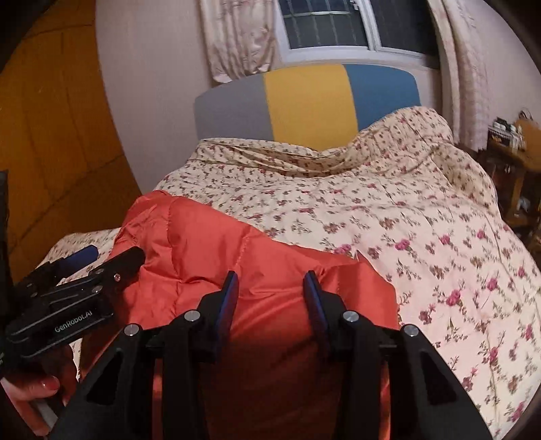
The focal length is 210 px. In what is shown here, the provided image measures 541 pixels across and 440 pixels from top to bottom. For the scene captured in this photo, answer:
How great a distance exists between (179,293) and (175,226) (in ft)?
0.15

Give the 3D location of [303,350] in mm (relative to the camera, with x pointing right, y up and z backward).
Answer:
(16, -59, -86)

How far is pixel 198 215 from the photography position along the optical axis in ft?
0.46

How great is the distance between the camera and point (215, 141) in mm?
916

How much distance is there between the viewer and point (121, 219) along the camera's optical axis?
142.1 cm

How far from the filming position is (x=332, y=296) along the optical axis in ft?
0.30

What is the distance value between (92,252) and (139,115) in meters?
1.58

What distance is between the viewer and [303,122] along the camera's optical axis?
0.82m

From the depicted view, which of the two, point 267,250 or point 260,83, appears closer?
point 267,250

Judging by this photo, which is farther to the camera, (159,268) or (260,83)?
(260,83)

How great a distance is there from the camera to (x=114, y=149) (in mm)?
1297

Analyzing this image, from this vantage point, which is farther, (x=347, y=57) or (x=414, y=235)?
(x=347, y=57)

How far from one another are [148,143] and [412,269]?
1.76 metres

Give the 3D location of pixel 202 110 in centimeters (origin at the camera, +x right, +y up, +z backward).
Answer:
(-34.2, 58.6, -89.8)

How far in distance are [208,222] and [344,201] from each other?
44.8cm

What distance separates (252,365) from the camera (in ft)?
0.27

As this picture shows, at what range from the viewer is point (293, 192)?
1.865 ft

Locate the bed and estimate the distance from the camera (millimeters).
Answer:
(422, 220), 304 millimeters
